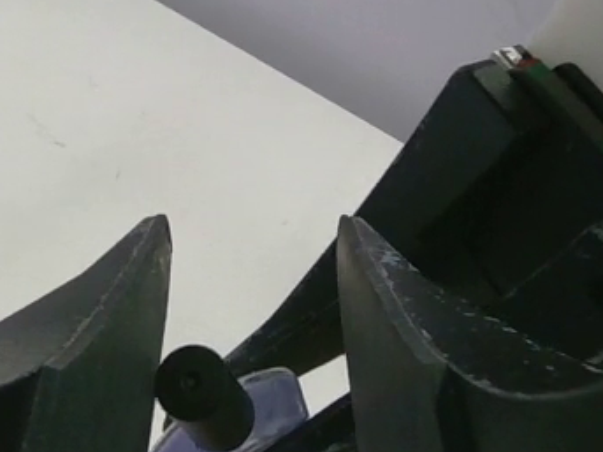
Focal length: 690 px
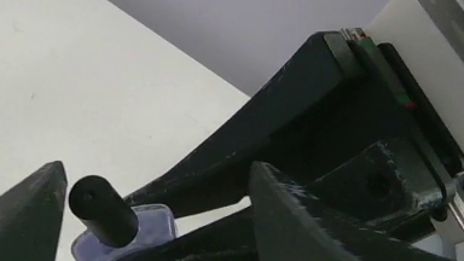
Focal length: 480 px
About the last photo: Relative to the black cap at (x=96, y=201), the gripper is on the right.
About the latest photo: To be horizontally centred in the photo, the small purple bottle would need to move right.
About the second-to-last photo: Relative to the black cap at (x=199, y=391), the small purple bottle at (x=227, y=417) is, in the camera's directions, 0.5 centimeters to the right, 0.8 centimeters down and 0.7 centimeters forward.
